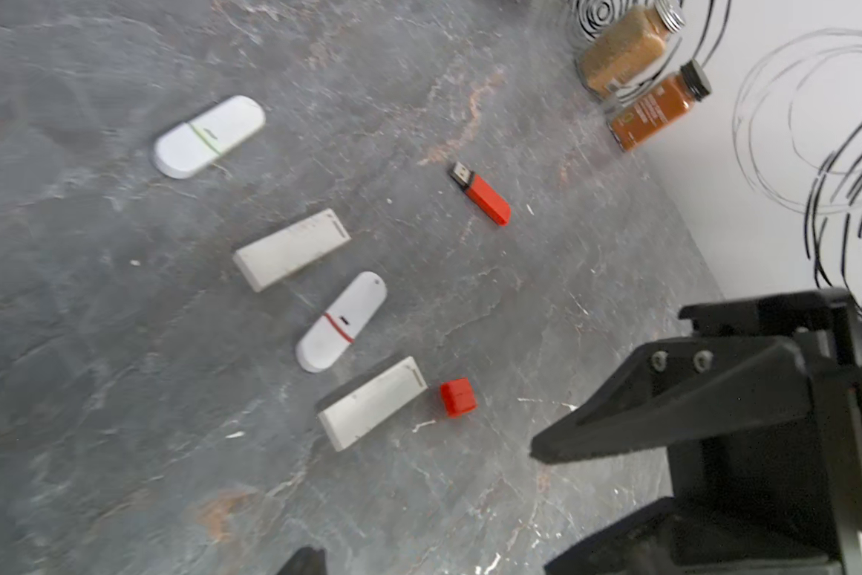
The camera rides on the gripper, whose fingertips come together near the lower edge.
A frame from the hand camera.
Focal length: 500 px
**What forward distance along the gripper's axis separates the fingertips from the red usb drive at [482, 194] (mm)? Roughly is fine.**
278 mm

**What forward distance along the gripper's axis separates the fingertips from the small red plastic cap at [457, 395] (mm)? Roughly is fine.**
151 mm

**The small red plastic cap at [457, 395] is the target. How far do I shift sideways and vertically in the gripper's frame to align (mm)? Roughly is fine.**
left by 9 mm, down by 83 mm

